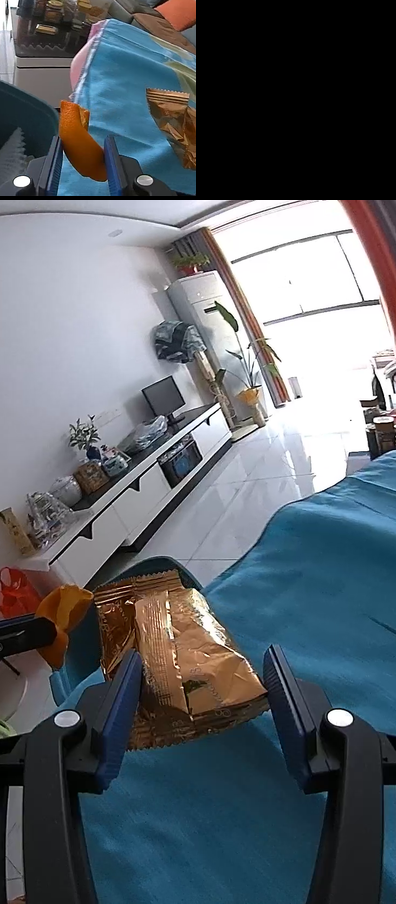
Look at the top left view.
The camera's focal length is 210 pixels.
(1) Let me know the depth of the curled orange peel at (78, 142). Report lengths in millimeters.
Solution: Around 122 mm
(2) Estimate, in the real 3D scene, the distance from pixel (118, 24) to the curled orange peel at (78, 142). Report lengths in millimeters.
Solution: Around 372 mm
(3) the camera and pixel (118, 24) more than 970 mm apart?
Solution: Nope
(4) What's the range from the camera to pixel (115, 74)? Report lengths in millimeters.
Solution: Around 292 mm
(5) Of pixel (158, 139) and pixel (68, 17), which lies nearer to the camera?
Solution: Pixel (158, 139)
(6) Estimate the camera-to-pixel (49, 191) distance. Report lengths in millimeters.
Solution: Around 82 mm
